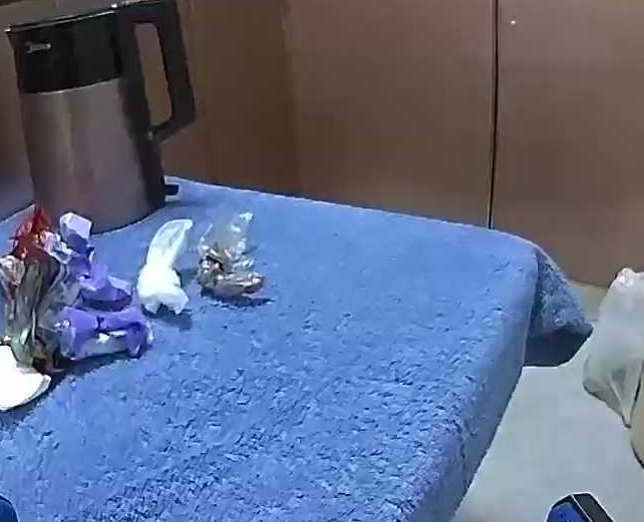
Find out if point [162, 80] is farther than 52cm from the camera
True or false?
Answer: true
Quick one: depth of point [211, 479]? Measure in cm.
Answer: The camera is separated from point [211, 479] by 31.6cm.
Estimate depth: point [370, 146]. Measure in cm.
Answer: The distance between the lens and point [370, 146] is 129.0cm.
